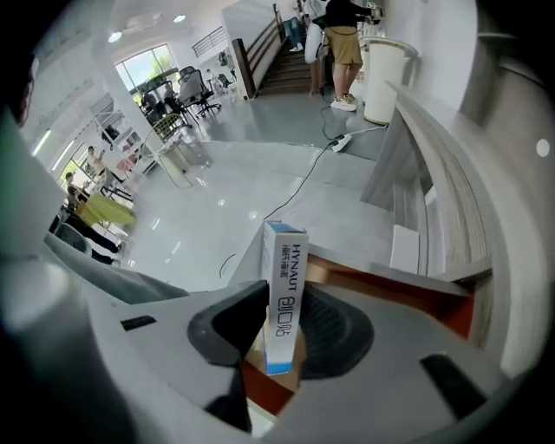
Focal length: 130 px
**What's the distance from my viewpoint to the spot at pixel x=275, y=297? Report lengths in cm. Answer in a sentence.**
The z-distance from the camera to the spot at pixel x=275, y=297 is 8.9 cm.

**Can you tell me whether the power strip at x=340, y=143 or the spot at pixel x=362, y=212 is closer to the camera? Answer in a sentence.**
Of the power strip at x=340, y=143 and the spot at pixel x=362, y=212, the camera is closer to the power strip at x=340, y=143.

**Depth of the spot at pixel x=362, y=225 from the viewer? Report lengths in cm. Answer in a sentence.**
Along the camera's viewing axis, the spot at pixel x=362, y=225 is 78.3 cm out.

**How far do you reckon the power strip at x=340, y=143 is from the spot at pixel x=275, y=297? Report lengths in cm. Answer in a sentence.**
From the power strip at x=340, y=143 to the spot at pixel x=275, y=297 it is 88.5 cm.

**I'm wondering how far the spot at pixel x=273, y=194 is from the spot at pixel x=344, y=168. Report lengths in cm. Answer in a sentence.**
The real-world distance between the spot at pixel x=344, y=168 and the spot at pixel x=273, y=194 is approximately 56.4 cm.

**Calculate the distance from the spot at pixel x=394, y=179 to the spot at pixel x=309, y=183. Report lengths in cm. Answer in a sentence.**
The 3D distance between the spot at pixel x=394, y=179 and the spot at pixel x=309, y=183 comes to 61.4 cm.

**Which is nearer in depth, the spot at pixel x=309, y=183 or the spot at pixel x=344, y=168? Answer in a sentence.**
Of the spot at pixel x=344, y=168 and the spot at pixel x=309, y=183, the one nearer the lens is the spot at pixel x=344, y=168.

**In this picture, how far from the camera is the spot at pixel x=394, y=179? Report lengths in cm. Answer in a sentence.**
In camera coordinates, the spot at pixel x=394, y=179 has a depth of 57.7 cm.

